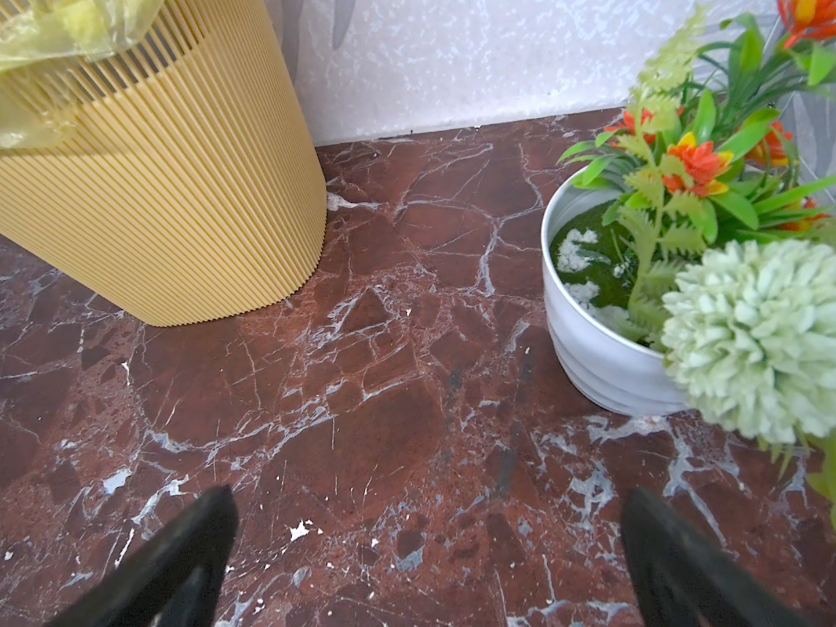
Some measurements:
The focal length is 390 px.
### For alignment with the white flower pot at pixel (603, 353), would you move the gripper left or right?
Right

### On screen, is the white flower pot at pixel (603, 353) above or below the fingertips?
Above

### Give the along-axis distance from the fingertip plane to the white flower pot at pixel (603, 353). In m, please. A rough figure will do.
About 0.09 metres

